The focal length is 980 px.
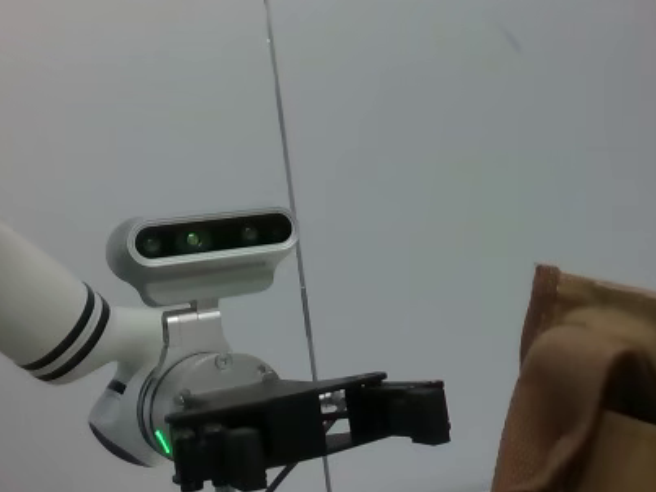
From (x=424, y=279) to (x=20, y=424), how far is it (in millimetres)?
380

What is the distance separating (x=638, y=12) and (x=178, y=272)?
64.8cm

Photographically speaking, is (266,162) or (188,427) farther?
(266,162)

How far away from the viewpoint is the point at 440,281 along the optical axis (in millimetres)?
952

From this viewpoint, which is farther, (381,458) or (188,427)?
(381,458)

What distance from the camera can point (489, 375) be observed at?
37.94 inches

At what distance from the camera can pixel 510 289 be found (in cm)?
97.0

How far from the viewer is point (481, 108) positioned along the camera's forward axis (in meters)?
0.966

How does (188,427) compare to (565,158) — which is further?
(565,158)

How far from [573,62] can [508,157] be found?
0.123 metres

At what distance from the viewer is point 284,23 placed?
91.2 cm

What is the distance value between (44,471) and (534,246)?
49.7 centimetres

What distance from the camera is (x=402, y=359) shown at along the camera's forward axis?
0.943m

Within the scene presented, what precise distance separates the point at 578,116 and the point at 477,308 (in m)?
0.224

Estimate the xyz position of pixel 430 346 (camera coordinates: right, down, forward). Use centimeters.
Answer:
(9.9, 9.7, 94.9)

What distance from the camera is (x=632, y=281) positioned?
1.000m

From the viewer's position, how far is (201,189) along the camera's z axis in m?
0.897

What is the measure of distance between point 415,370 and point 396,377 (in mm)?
21

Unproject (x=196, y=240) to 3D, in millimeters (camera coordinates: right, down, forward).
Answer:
(-77, -4, 585)

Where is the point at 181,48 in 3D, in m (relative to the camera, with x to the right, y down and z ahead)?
(-0.132, -0.179, 0.893)

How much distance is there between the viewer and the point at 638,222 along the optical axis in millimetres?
1002
